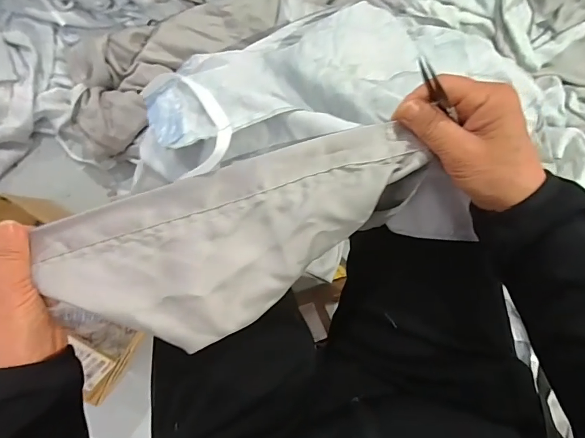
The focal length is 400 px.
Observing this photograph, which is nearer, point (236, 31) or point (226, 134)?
point (226, 134)

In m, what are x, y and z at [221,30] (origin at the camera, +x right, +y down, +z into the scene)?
(-0.129, -0.342, 0.724)

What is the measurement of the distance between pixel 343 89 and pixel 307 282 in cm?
48.9

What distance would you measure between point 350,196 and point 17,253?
255mm

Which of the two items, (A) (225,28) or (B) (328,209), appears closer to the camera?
(B) (328,209)

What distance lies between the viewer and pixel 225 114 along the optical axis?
312mm

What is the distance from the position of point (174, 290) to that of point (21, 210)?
1.585 feet

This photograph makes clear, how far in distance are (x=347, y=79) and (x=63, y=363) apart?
348mm

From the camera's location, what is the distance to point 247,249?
0.306 m

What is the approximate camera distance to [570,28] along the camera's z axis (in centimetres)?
77.8

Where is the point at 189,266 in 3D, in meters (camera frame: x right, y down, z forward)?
(-0.079, 0.037, 0.305)

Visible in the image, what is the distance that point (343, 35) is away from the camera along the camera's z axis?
651mm

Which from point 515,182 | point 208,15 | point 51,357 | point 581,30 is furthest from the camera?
point 581,30

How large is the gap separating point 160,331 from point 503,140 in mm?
284

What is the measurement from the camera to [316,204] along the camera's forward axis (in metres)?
0.302

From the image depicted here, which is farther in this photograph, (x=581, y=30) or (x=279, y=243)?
(x=581, y=30)

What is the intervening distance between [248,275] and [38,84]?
26.13 inches

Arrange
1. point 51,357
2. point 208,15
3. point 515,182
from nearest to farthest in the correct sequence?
point 515,182 < point 51,357 < point 208,15

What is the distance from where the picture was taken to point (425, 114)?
0.947 feet

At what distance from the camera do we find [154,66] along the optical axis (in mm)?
716

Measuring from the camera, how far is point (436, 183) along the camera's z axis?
353mm

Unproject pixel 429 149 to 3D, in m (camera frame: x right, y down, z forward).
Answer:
(0.102, -0.051, 0.297)

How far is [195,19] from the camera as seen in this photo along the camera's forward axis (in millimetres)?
710
